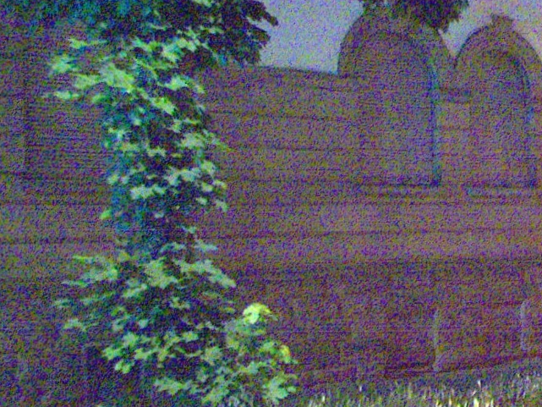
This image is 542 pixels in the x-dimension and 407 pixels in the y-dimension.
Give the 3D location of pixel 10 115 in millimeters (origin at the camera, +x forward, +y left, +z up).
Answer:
(7533, 2022, 669)

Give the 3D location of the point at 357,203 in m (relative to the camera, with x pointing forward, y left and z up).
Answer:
(9.01, -0.93, 0.01)

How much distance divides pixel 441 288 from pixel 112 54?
215 inches

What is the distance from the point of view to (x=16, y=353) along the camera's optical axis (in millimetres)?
7401

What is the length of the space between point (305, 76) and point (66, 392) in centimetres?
364

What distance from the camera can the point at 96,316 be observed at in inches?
203

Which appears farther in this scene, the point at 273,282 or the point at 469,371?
the point at 469,371

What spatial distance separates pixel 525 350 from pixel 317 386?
3.00m

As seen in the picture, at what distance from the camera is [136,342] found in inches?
200

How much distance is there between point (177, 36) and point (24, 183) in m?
2.88

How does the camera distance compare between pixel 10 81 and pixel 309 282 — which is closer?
pixel 10 81

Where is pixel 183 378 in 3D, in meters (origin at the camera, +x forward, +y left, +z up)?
(5.07, 0.49, -0.98)

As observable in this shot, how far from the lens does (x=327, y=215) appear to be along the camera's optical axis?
29.1ft

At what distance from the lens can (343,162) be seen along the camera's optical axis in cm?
894

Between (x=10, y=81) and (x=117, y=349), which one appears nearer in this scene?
(x=117, y=349)

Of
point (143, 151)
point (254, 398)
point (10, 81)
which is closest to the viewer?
point (143, 151)

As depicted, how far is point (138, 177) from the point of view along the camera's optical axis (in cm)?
511

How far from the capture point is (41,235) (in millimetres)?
7592

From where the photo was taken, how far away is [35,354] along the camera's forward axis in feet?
24.5

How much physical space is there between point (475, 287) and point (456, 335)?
605 millimetres

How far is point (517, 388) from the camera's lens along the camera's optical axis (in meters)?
7.41

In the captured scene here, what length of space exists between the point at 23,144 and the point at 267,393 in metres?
3.05

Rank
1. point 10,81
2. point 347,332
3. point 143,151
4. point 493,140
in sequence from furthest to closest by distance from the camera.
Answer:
point 493,140 > point 347,332 > point 10,81 > point 143,151
